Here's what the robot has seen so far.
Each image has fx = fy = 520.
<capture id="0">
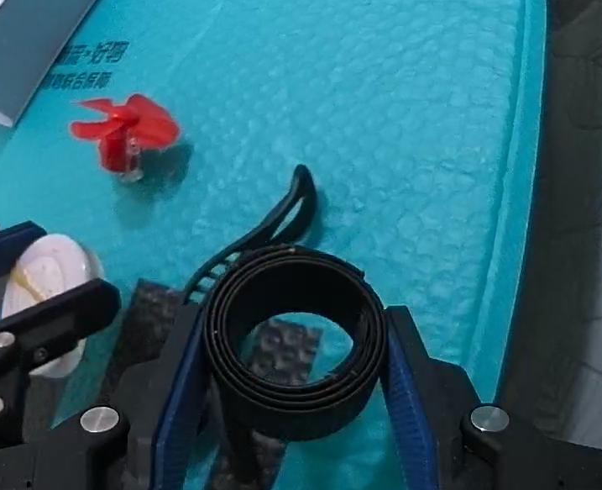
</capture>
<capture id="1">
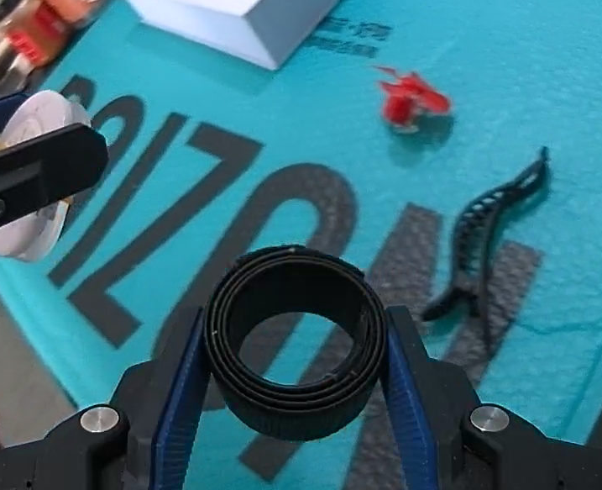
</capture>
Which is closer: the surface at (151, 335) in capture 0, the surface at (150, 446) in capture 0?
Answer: Should be the surface at (150, 446) in capture 0.
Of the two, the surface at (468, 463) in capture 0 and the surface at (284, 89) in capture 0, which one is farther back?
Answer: The surface at (284, 89) in capture 0 sits farther back.
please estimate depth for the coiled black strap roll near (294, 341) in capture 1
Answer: Roughly 0.285 m.
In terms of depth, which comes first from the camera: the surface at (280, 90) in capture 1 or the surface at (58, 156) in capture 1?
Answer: It's the surface at (58, 156) in capture 1.
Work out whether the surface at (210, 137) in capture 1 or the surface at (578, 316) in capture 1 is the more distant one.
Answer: I'd go with the surface at (210, 137) in capture 1.
